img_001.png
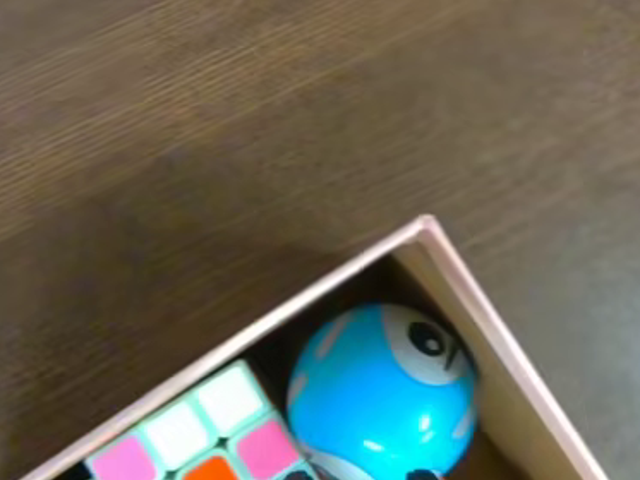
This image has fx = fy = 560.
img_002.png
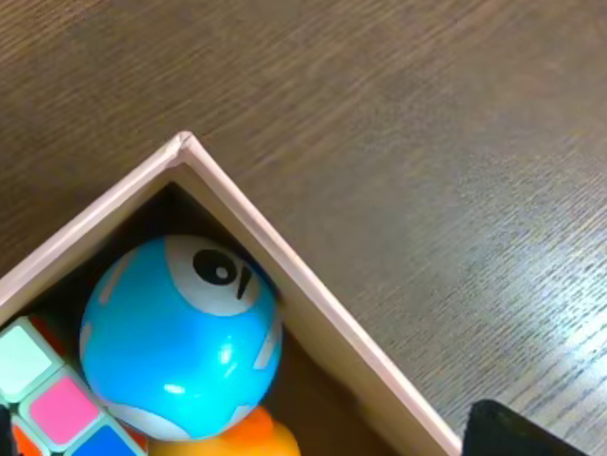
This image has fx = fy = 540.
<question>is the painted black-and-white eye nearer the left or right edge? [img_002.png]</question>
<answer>Left.</answer>
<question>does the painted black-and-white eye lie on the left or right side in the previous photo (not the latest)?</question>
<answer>Right.</answer>
